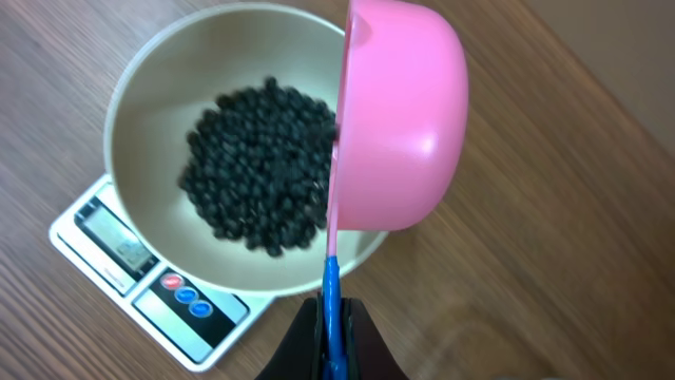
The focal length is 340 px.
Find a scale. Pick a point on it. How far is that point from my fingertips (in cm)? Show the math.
Where the fingertips would meet: pixel (333, 315), depth ≈ 9.5 cm
Scale: pixel (195, 317), depth ≈ 24.8 cm
Forward = object depth - fingertip depth = 24.8 - 9.5 = 15.3 cm
Right of the fingertips ≈ -10.1 cm
Down from the fingertips ≈ 5.8 cm
Total distance = √(forward² + right² + down²) = √(15.3² + (-10.1)² + 5.8²) = 19.2 cm
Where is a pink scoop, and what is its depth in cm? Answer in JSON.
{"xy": [404, 86], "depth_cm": 9.4}
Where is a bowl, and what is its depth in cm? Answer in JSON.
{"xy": [235, 43], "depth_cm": 21.8}
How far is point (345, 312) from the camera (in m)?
0.082
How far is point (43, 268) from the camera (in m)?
0.251
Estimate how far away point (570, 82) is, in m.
0.364
